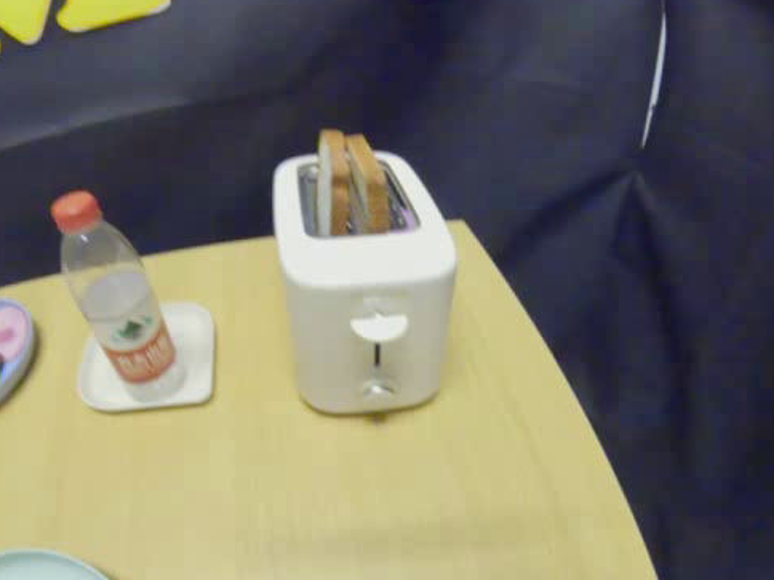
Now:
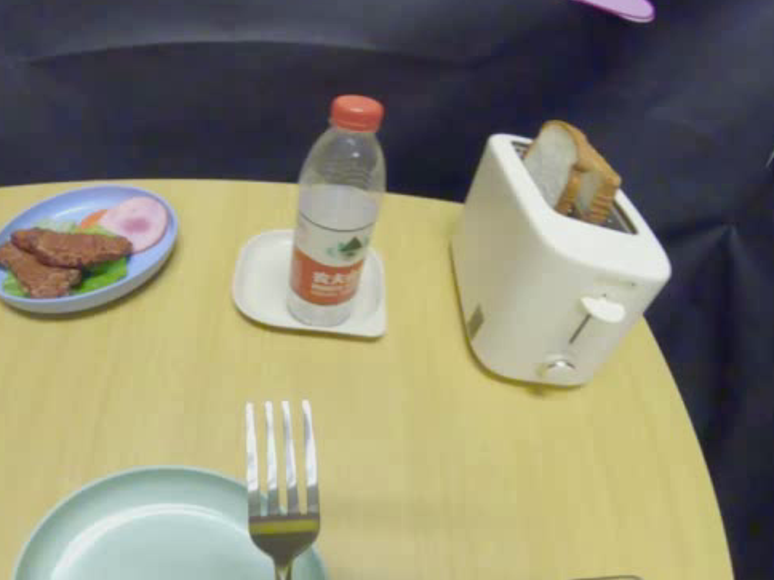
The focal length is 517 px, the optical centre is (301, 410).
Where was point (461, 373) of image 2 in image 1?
[293, 417]
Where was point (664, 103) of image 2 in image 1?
[505, 62]
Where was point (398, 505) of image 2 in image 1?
[229, 564]
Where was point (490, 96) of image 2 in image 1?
[319, 116]
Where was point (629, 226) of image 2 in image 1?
[416, 222]
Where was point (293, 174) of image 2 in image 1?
[156, 243]
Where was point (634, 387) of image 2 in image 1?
[508, 387]
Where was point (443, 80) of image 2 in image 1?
[265, 113]
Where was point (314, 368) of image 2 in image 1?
[152, 442]
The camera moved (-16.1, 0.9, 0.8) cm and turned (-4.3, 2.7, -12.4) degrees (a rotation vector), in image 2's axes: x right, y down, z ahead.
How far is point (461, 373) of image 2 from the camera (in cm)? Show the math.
Same point in image 1: (293, 417)
Lens distortion: too large to triangulate
Depth by eye ~ 43.1 cm
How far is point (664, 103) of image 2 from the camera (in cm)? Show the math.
Same point in image 1: (505, 62)
Lens distortion: too large to triangulate
Depth by eye ~ 45.6 cm
